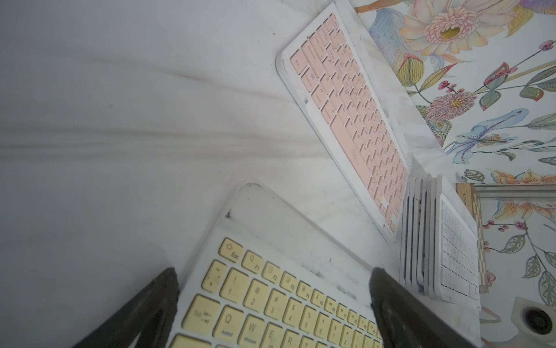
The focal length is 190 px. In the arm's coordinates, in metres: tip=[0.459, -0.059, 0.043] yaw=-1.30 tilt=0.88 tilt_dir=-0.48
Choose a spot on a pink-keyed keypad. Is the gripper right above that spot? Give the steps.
Pink-keyed keypad: pixel (327, 67)
Where the gripper would land: (242, 262)
Gap right in the image ≈ 0.089 m
Gap up in the image ≈ 0.157 m
Image right, in the arm's axes = (cos(yaw), sin(yaw)) = (cos(-1.30), sin(-1.30)) = (0.267, -0.964)
Image up, in the arm's axes = (-sin(yaw), cos(yaw)) = (0.964, 0.267)
Move = gap right * image right + gap up * image up = 0.089 * (0.267, -0.964) + 0.157 * (0.964, 0.267) = (0.175, -0.044) m
Target = tip + move = (0.459, -0.059) + (0.175, -0.044) = (0.634, -0.103) m
Distance to move = sqrt(0.175^2 + (-0.044)^2) = 0.180 m
Lined up (within 0.02 m)? 0.180 >= 0.02, so no
